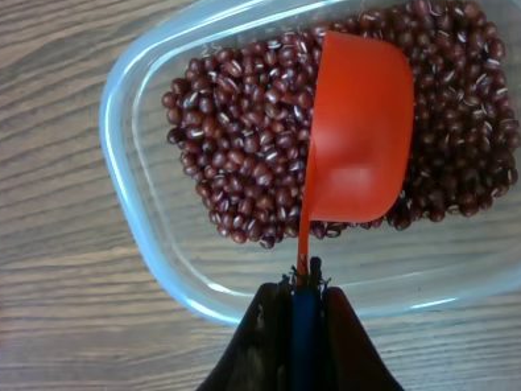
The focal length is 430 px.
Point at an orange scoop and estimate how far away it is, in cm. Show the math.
Position in the image: (363, 115)
Edge pixels: (309, 153), (405, 165)
Apparent span = sqrt((405 - 309)^2 + (165 - 153)^2) = 97 px
Actual span ≈ 3.0 cm
Depth = focal length * actual span / apparent span = 430 * 3.0 / 97 = 13.3 cm
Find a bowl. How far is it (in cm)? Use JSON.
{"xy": [454, 260], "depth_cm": 22.3}
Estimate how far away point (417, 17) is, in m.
0.16
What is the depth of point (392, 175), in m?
0.13
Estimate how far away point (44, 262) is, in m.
0.26
